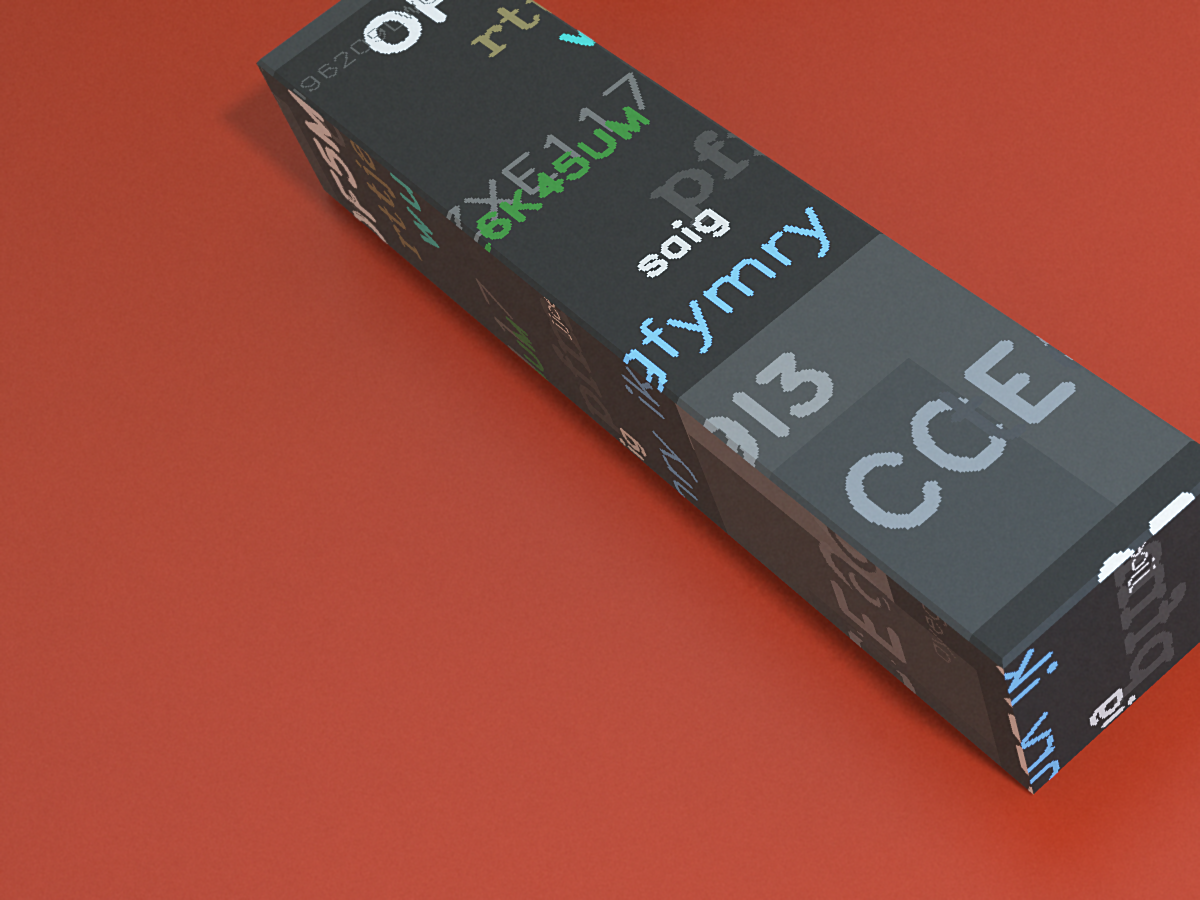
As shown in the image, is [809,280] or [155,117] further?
[155,117]

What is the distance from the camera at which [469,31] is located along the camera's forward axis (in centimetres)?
37.2

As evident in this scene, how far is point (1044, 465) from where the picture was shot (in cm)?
28.3

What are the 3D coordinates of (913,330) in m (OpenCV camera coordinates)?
(0.045, -0.017, 0.303)

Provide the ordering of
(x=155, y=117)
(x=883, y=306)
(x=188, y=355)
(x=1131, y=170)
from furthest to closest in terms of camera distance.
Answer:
1. (x=155, y=117)
2. (x=188, y=355)
3. (x=1131, y=170)
4. (x=883, y=306)

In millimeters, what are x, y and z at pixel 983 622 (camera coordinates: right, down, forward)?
(49, 22, 271)

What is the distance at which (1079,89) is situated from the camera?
0.372m

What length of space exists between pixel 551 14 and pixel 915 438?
0.392 ft

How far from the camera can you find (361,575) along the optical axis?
350mm

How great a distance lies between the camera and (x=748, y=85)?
1.300 feet

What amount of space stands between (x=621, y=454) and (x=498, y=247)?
0.134 feet

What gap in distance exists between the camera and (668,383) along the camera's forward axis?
0.310m

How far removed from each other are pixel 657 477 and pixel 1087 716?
0.086m

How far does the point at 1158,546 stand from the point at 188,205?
8.68 inches

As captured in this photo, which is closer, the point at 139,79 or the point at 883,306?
the point at 883,306

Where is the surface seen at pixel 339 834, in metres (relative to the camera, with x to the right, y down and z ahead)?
(-0.040, 0.058, 0.321)

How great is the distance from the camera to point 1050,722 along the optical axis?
0.930 ft

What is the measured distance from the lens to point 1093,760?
0.294m

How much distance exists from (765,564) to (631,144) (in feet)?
0.237

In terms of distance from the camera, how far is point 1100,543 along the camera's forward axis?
0.896ft

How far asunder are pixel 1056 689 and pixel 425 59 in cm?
16.4

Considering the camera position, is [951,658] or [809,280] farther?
[809,280]

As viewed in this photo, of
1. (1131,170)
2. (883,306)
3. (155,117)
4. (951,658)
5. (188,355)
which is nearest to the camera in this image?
(951,658)
